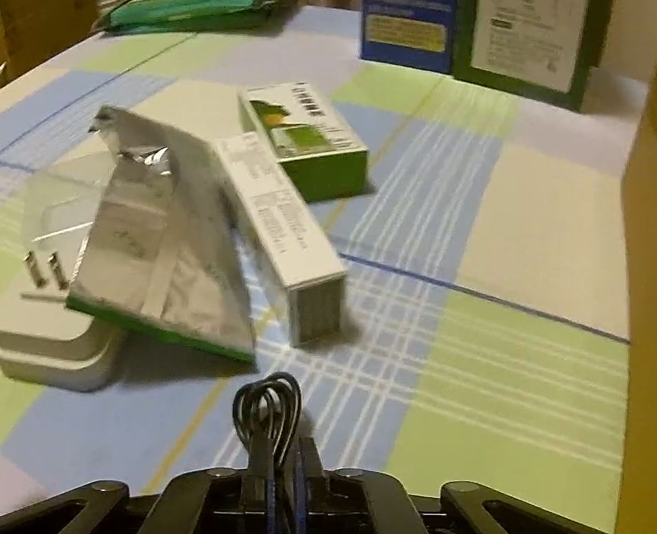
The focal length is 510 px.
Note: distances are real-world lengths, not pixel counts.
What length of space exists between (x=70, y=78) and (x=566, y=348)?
0.508 metres

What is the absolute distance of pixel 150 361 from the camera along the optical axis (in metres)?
0.218

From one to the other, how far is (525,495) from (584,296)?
12.5 centimetres

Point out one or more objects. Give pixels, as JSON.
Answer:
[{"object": "coiled black cable", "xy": [271, 411]}]

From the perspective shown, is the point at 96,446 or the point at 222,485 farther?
the point at 96,446

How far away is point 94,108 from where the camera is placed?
16.28 inches

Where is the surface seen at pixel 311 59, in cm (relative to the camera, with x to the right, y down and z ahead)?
(-1.4, -20.5, 48.6)

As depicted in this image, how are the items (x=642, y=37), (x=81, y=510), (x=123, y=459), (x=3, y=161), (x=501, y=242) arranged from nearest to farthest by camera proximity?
(x=81, y=510)
(x=123, y=459)
(x=501, y=242)
(x=3, y=161)
(x=642, y=37)

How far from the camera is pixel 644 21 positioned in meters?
0.821

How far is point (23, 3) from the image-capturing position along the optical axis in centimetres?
93.5

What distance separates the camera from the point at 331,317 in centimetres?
22.6

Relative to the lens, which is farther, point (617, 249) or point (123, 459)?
point (617, 249)

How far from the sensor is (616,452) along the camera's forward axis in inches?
7.42

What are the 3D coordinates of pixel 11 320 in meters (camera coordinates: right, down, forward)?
(-0.136, 0.020, 0.195)

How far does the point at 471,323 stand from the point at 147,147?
0.175 meters

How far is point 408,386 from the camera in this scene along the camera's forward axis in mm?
213

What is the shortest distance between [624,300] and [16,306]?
308mm

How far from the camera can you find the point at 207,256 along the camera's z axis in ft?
0.742
